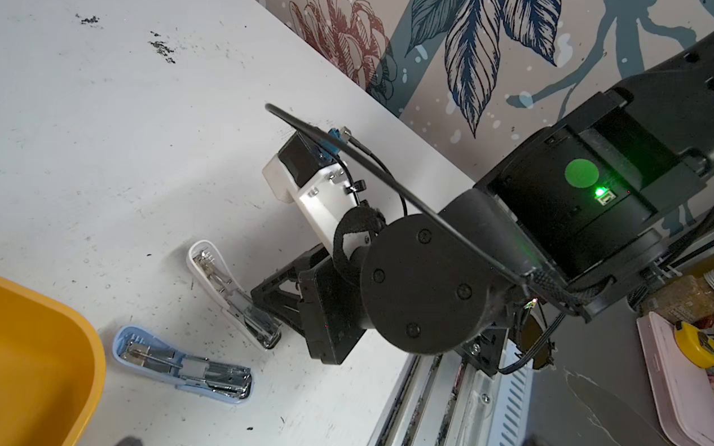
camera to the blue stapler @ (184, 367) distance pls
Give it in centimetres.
Close to 28 cm.

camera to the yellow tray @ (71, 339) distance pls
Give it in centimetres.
Close to 23 cm.

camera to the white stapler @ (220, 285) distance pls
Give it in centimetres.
Close to 35 cm.

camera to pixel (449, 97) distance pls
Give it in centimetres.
Close to 72 cm.

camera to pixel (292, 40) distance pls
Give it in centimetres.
Close to 71 cm.

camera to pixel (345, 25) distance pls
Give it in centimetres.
Close to 74 cm.

